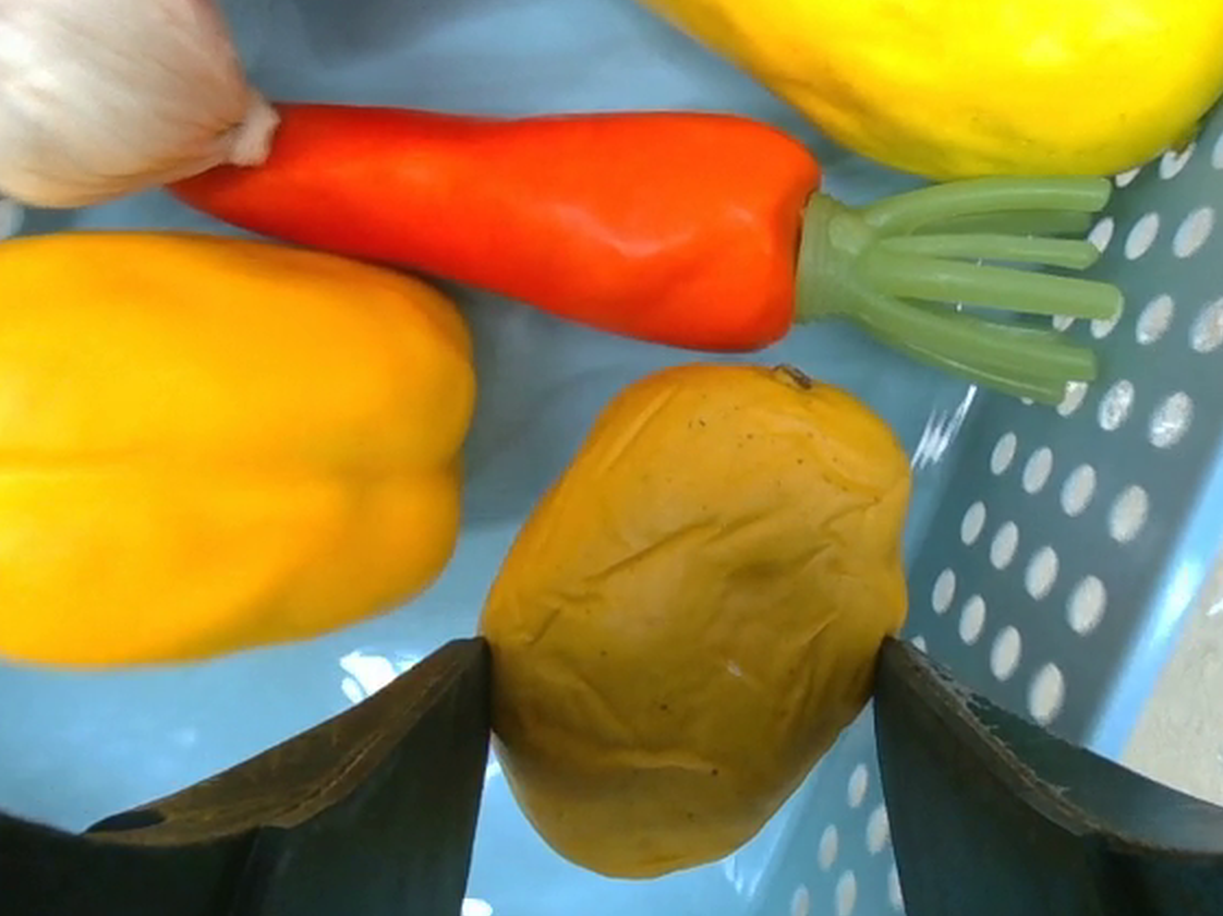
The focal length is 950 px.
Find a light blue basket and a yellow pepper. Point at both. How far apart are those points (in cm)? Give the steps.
Light blue basket: pixel (1078, 496), depth ≈ 15.4 cm
Yellow pepper: pixel (177, 402), depth ≈ 13.6 cm
Gap across the image ≈ 13.8 cm
Depth gap = 15.4 − 13.6 = 1.8 cm
Distance = √(gap across the image² + depth gap²) = √(13.8² + 1.8²) = 13.9 cm
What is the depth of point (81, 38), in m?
0.123
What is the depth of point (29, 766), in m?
0.213
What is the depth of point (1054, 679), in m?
0.142
